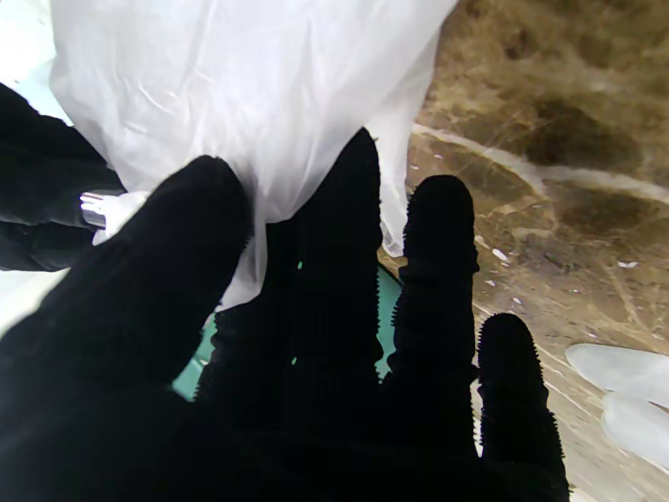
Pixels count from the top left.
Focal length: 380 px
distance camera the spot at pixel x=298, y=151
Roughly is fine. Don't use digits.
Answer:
Ten centimetres
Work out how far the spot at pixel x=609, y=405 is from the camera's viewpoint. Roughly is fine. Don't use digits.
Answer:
Seventeen centimetres
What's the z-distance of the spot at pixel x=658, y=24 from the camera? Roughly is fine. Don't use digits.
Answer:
Six centimetres
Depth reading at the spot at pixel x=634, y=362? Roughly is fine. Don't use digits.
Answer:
Fourteen centimetres
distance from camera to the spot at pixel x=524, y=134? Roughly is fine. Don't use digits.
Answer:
Ten centimetres
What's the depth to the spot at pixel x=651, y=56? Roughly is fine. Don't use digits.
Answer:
Seven centimetres
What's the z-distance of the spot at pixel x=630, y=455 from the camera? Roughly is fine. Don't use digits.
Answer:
Twenty-three centimetres
